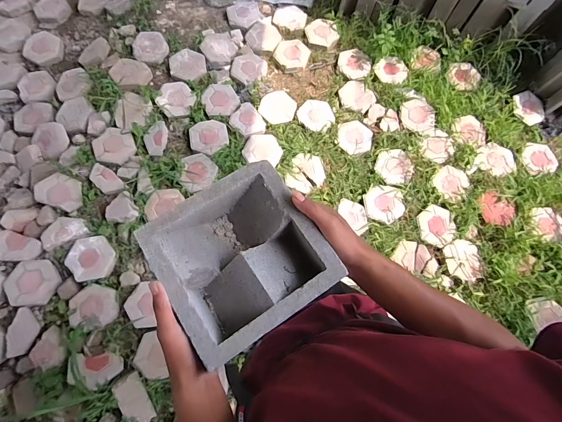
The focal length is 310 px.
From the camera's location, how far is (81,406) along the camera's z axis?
128.4 cm

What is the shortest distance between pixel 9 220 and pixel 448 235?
2158 millimetres

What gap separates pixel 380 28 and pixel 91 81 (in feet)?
5.380

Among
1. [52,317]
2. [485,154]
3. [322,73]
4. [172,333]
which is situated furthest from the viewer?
[322,73]

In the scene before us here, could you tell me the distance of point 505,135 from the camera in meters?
1.686

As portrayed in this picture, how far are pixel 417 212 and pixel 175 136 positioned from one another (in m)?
1.349

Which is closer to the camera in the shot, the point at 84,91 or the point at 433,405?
the point at 433,405

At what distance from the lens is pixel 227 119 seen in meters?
1.702

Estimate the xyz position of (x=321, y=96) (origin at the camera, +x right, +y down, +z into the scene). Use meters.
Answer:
(0.239, -0.673, 1.799)

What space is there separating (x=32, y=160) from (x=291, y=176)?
1321 millimetres

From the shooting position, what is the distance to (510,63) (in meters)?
1.619

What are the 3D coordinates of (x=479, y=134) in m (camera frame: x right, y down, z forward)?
(1.105, -0.428, 1.686)

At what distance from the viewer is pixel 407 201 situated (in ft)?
5.175

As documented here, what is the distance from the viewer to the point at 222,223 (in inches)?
18.24

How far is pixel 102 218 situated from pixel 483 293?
74.28 inches

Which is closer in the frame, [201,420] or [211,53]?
[201,420]

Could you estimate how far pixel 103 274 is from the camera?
4.900ft

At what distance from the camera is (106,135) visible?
1669mm

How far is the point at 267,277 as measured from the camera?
39.7cm

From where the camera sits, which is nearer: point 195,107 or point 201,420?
point 201,420

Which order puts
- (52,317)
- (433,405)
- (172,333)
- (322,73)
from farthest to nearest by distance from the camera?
(322,73) > (52,317) > (172,333) > (433,405)

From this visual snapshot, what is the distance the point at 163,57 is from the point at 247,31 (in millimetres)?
522

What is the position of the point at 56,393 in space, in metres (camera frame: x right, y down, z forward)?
(-0.878, 0.715, 1.267)
